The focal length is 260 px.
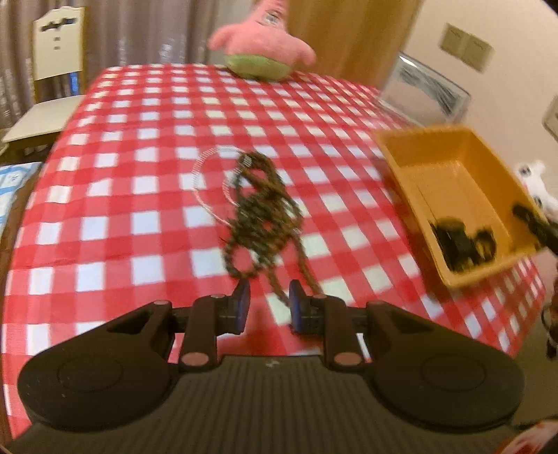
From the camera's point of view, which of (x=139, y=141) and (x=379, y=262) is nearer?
(x=379, y=262)

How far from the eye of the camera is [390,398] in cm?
4.2

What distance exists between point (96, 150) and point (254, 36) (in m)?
0.393

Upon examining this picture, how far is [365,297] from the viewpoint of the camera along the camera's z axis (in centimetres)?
23.5

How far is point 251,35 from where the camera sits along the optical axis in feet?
1.468

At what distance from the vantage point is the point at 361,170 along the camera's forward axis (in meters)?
0.379

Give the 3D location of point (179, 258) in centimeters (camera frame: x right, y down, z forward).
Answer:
(-8.1, 3.2, 21.7)

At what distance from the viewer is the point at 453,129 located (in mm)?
351

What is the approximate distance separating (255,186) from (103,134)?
0.237 meters

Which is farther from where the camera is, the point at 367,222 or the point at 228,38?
the point at 228,38

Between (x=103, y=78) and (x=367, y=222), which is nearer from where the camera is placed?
(x=367, y=222)

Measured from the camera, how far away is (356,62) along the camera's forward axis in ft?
2.174

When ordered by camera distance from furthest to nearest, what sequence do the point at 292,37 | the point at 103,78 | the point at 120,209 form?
the point at 292,37 > the point at 103,78 > the point at 120,209

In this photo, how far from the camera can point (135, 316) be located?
7.8cm

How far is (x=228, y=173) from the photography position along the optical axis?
1.003 ft

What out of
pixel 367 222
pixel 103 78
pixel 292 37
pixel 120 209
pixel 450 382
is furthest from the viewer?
pixel 292 37

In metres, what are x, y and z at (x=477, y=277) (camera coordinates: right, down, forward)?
(0.208, 0.057, 0.198)

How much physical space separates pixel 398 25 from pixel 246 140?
2.253 ft

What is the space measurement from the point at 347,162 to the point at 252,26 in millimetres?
372

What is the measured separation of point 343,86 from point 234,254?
0.632 meters

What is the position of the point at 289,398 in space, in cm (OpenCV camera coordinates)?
(0.4, 3.8, 4.7)

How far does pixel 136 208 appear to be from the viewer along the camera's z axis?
23.8 cm

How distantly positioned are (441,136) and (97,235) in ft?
1.657
